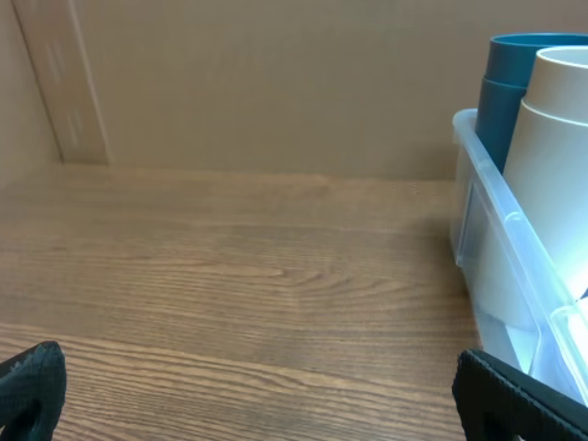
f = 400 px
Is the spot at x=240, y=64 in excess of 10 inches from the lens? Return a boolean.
true
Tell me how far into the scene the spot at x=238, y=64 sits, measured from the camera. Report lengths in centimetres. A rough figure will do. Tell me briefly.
Relative to the camera, the spot at x=238, y=64 sits at a depth of 56 centimetres.
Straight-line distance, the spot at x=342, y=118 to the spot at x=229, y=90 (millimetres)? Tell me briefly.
The estimated distance from the spot at x=229, y=90 to the spot at x=342, y=118 is 171 millimetres.
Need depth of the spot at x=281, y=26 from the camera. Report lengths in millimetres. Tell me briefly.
The camera is separated from the spot at x=281, y=26 by 532 millimetres.
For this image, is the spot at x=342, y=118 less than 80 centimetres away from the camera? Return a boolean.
true
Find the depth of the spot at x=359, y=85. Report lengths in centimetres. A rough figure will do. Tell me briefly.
The camera is separated from the spot at x=359, y=85 by 56 centimetres.
